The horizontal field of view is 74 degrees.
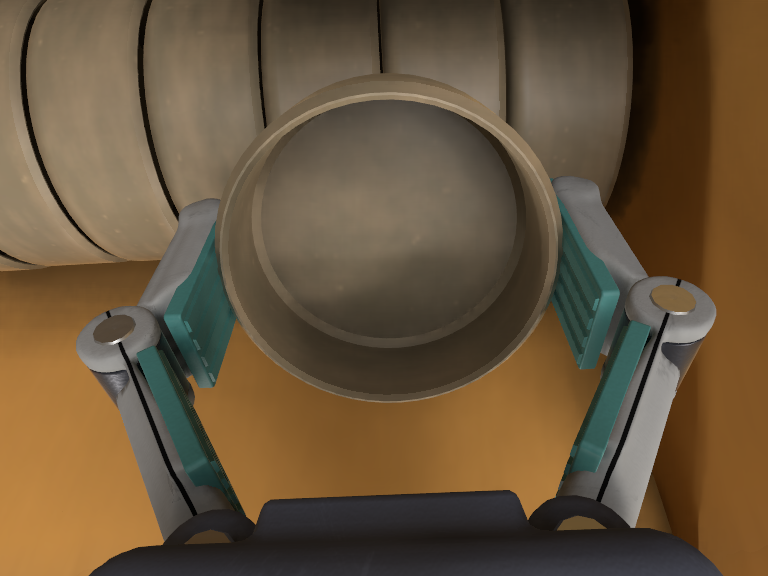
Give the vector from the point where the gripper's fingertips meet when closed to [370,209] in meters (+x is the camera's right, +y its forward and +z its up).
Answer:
(-0.005, 0.004, 0.008)

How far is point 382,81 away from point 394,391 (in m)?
0.078

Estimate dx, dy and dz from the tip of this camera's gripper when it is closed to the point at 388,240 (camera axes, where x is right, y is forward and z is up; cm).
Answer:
(0.0, 0.8, 0.0)

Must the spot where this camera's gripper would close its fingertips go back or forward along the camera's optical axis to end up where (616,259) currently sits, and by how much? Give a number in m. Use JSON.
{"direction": "back", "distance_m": 0.032}

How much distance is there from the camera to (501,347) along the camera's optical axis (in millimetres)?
132

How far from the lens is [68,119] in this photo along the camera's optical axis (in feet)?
0.590

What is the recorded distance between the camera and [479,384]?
8.90 inches

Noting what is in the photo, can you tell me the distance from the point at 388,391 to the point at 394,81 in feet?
0.257

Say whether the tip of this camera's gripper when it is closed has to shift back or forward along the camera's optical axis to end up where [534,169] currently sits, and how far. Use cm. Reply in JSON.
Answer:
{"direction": "back", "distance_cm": 2.8}

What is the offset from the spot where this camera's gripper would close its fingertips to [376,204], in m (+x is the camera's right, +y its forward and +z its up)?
(-0.003, 0.003, 0.010)

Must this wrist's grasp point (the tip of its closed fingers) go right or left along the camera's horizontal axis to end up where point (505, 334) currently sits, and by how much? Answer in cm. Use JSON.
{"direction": "right", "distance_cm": 3.1}

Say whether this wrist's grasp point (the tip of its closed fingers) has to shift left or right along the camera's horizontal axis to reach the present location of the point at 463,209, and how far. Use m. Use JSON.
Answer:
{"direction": "right", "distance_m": 0.021}

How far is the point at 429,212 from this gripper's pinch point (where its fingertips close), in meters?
0.014

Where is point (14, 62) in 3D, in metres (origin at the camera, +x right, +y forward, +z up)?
(-0.131, 0.180, 0.080)

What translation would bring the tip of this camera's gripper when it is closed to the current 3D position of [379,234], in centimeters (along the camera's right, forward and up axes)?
(-0.2, 0.7, 0.2)

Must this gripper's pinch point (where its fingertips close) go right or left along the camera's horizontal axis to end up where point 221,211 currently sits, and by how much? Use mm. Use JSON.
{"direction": "left", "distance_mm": 38}

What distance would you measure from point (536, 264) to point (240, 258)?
75 millimetres

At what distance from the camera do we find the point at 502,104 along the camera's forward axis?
17.5 centimetres

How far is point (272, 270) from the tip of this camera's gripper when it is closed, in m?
0.037

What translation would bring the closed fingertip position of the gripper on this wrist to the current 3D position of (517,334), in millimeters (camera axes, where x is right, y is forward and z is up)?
(33, -8, -25)
